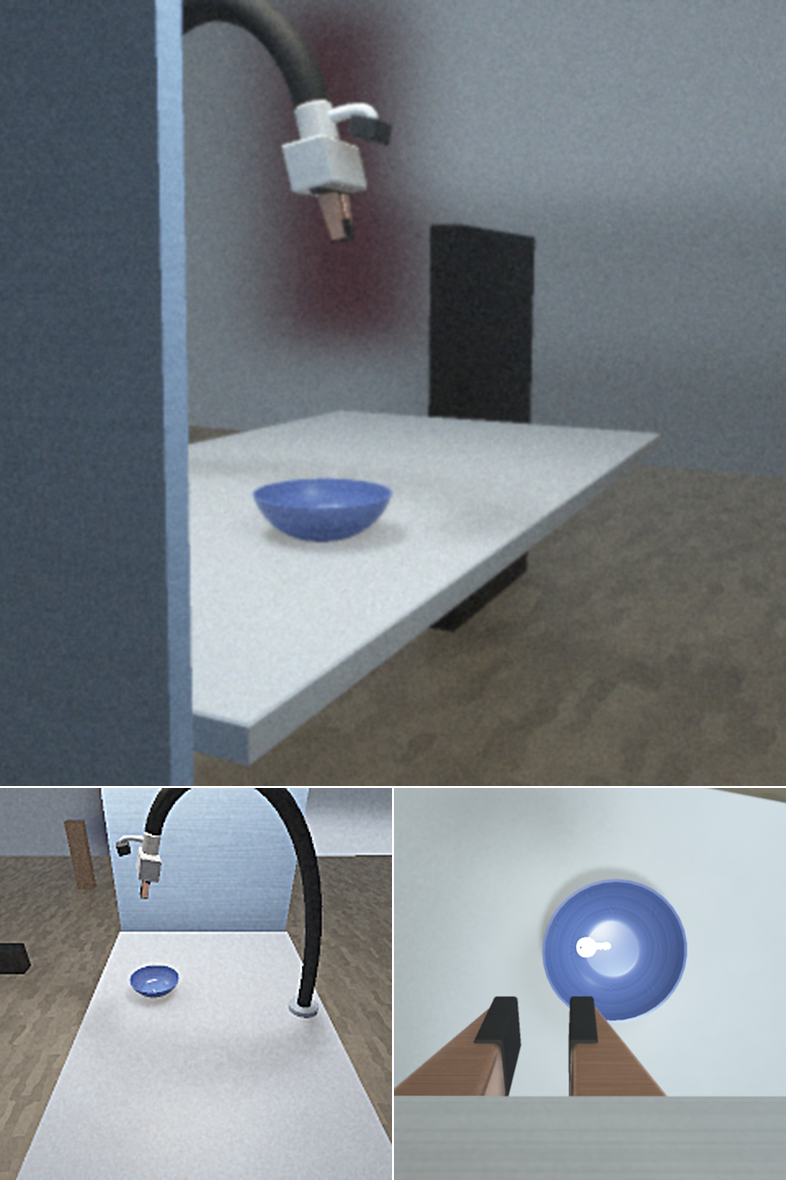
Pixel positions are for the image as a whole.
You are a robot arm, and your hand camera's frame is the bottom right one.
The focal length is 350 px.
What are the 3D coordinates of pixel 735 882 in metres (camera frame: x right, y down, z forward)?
(0.174, -0.122, 0.433)

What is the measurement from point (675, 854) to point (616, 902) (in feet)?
0.296

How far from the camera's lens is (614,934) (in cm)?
44.1

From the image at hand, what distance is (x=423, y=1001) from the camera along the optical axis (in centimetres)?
46.2

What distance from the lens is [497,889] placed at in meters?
0.434

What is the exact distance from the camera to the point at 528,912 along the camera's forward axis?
1.442ft

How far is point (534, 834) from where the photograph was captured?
0.422 metres

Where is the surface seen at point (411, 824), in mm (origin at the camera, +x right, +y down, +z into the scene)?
(-215, -193, 419)

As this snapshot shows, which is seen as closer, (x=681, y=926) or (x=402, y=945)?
(x=681, y=926)

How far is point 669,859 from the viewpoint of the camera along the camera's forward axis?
0.428 m

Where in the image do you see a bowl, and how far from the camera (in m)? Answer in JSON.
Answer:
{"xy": [630, 956], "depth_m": 0.446}

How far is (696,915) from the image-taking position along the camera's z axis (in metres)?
0.441

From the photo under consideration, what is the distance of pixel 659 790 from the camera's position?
1.354ft

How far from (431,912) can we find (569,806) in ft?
0.699

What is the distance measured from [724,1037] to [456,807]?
0.439 metres

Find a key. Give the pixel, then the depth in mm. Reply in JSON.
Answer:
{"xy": [590, 946], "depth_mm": 439}

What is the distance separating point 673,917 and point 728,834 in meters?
0.125
